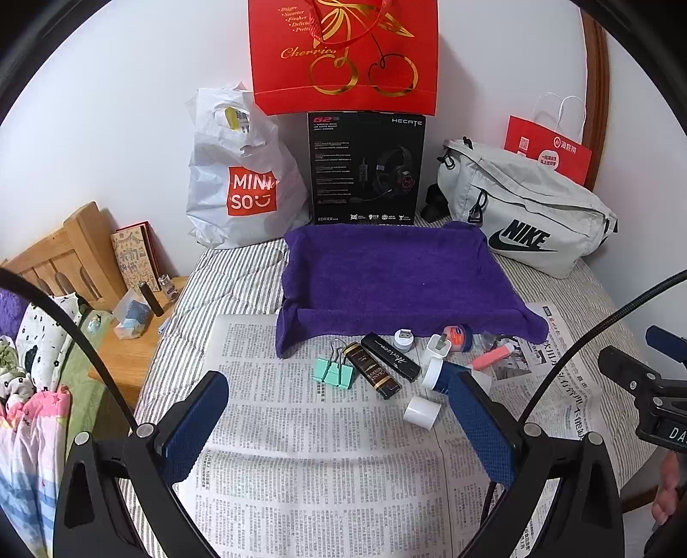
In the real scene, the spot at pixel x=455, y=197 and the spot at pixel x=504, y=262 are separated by 15.9 centimeters, point to point.
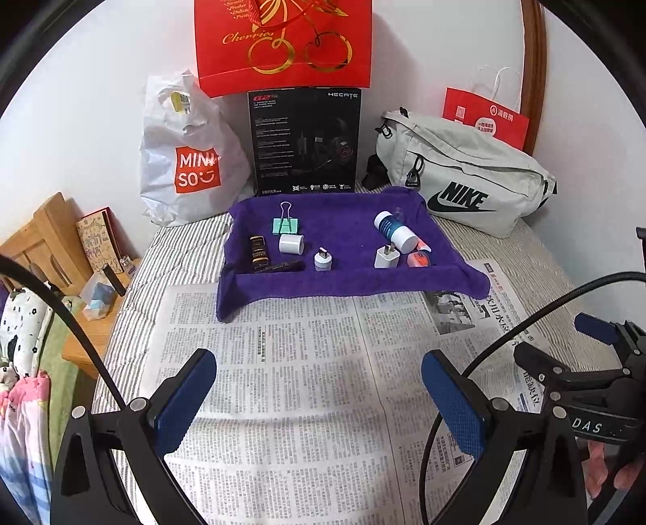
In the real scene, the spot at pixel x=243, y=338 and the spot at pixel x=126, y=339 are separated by 18.4 centimeters, point to point.
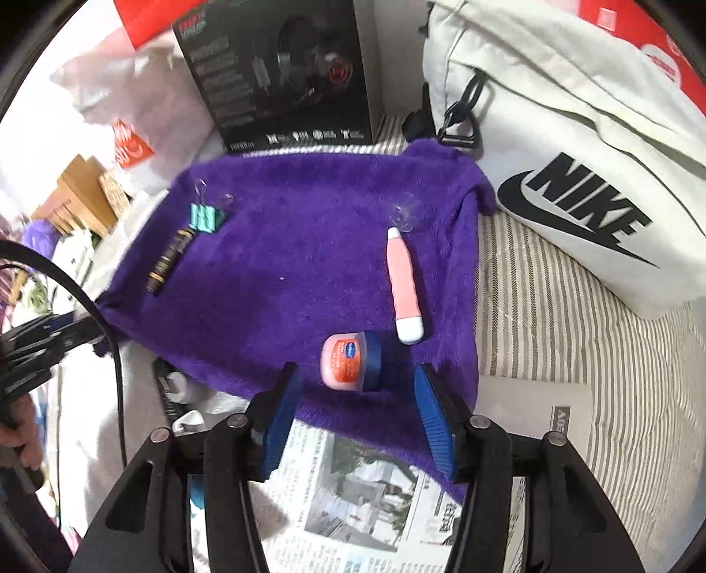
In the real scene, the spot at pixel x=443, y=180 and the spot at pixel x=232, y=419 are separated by 21.0 centimeters, point to point.
